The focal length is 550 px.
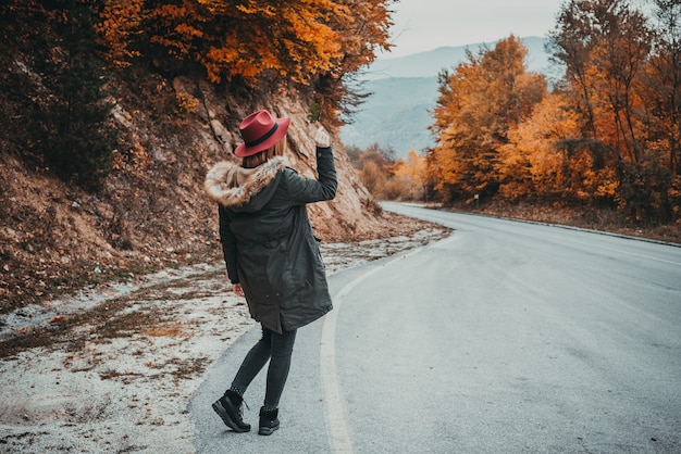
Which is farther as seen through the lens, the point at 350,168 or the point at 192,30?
the point at 350,168

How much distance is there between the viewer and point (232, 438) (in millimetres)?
3598

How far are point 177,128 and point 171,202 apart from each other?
10.7ft

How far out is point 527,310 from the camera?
7.63 meters

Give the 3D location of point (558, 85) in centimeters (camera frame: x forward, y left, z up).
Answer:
(3117, -1243, 809)

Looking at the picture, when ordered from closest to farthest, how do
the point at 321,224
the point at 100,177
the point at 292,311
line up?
the point at 292,311 < the point at 100,177 < the point at 321,224

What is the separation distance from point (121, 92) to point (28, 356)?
36.0ft

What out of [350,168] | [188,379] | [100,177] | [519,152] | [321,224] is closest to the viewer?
[188,379]

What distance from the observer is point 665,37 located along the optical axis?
954 inches

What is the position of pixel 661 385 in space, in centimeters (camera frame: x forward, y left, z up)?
(461, -271, -133)

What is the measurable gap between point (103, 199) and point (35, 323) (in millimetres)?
5195

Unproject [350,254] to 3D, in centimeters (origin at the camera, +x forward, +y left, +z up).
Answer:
(1474, -28, -75)

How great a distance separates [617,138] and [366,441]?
95.3 ft

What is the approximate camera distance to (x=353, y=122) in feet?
87.2

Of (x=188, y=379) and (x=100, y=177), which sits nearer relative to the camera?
(x=188, y=379)

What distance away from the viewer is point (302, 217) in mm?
3736

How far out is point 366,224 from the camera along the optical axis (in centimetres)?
2156

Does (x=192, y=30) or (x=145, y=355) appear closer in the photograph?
(x=145, y=355)

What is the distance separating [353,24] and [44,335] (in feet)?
57.0

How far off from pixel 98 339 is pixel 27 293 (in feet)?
7.17

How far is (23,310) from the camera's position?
668 centimetres

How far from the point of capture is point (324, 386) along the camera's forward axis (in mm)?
4539

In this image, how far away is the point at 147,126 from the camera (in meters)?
14.5
